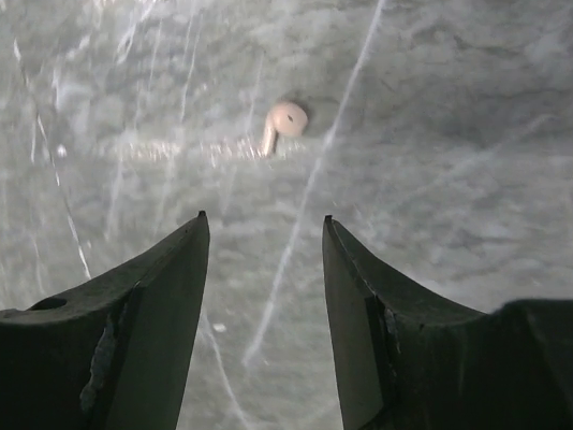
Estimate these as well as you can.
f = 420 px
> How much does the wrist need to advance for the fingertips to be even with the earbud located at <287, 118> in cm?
6.8
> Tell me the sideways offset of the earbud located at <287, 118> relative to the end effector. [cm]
0.8 to the right
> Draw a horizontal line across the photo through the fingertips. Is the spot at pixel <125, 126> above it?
yes
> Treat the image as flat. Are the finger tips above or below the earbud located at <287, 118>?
below
